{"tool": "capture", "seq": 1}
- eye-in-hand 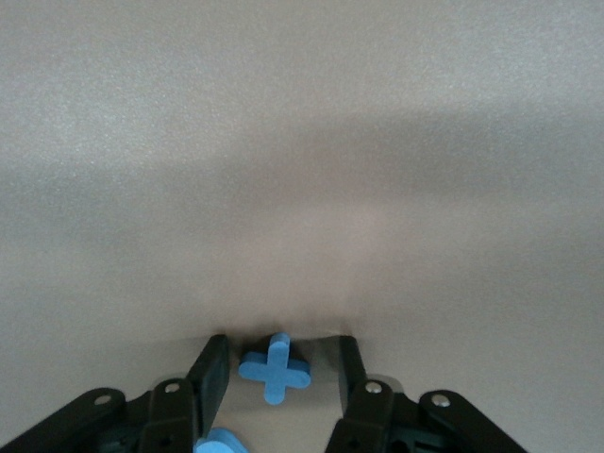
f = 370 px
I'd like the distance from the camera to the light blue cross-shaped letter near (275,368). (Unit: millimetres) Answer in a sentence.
The camera is separated from the light blue cross-shaped letter near (275,368) by 148 mm.

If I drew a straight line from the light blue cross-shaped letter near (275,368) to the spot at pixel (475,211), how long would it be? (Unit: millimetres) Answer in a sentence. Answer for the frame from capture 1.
The actual distance between the light blue cross-shaped letter near (275,368) and the spot at pixel (475,211) is close to 100 mm.

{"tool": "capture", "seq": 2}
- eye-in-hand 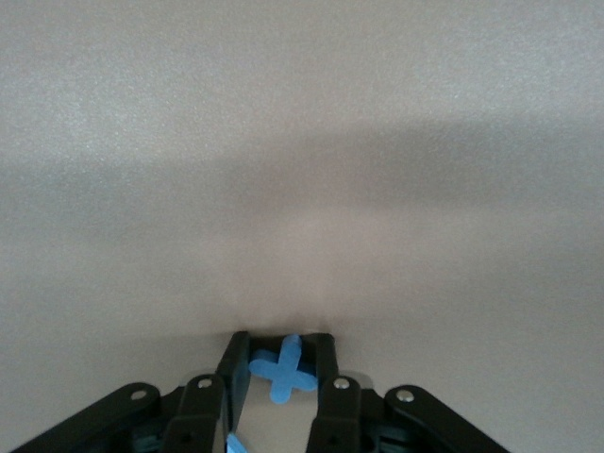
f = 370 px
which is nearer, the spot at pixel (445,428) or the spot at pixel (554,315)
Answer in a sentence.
Between the spot at pixel (445,428) and the spot at pixel (554,315), the lens is nearest to the spot at pixel (445,428).

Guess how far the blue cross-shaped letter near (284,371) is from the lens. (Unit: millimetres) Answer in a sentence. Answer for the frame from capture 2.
The distance between the lens and the blue cross-shaped letter near (284,371) is 149 mm.

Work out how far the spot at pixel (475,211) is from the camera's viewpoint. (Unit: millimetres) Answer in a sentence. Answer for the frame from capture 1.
The spot at pixel (475,211) has a depth from the camera of 139 mm.

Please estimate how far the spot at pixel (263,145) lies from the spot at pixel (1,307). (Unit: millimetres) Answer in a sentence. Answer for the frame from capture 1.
From the spot at pixel (263,145) to the spot at pixel (1,307) it is 130 mm.

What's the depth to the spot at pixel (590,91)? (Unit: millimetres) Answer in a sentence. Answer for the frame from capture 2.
Looking through the camera, the spot at pixel (590,91) is about 129 mm away.

